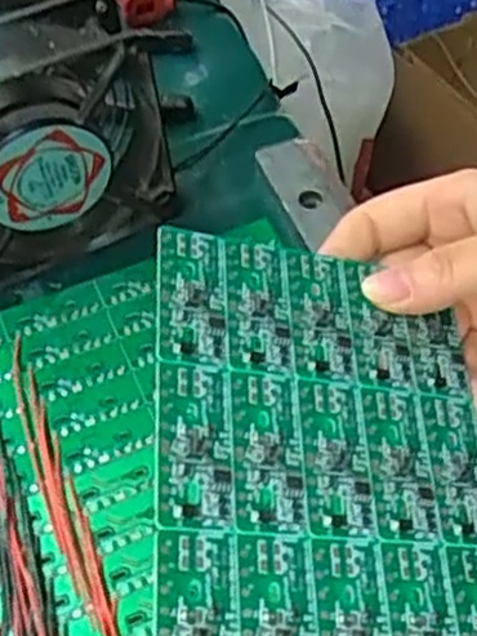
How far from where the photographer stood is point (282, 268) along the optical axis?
27.7cm

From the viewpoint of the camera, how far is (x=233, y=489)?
0.23 metres

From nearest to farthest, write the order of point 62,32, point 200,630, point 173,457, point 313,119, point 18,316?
point 200,630
point 173,457
point 62,32
point 18,316
point 313,119

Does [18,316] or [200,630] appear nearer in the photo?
[200,630]

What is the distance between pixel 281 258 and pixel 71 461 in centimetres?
17.2

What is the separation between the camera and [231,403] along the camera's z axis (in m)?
0.24

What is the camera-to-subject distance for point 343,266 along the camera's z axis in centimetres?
28.6

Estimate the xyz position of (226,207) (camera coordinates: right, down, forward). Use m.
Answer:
(-0.006, -0.060, 0.488)

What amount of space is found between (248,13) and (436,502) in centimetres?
71.6

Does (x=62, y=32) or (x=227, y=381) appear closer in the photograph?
(x=227, y=381)

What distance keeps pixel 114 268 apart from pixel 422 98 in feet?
2.53

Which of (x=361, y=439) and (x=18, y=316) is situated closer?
(x=361, y=439)

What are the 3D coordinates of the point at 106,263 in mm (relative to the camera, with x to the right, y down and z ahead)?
(-67, -28, 475)

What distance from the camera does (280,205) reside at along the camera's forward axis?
0.48m

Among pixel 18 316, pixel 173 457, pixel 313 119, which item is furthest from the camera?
pixel 313 119

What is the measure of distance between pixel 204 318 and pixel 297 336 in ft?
0.09

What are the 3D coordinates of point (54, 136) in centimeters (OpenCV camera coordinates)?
(-8.0, -8.0, 40.8)

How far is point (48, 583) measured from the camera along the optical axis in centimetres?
37.2

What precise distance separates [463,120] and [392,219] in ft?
2.92

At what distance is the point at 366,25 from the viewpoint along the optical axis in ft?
3.02

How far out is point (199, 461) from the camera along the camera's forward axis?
232 mm

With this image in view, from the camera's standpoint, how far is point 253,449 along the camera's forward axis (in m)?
0.24

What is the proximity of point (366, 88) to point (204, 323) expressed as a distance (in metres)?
0.74
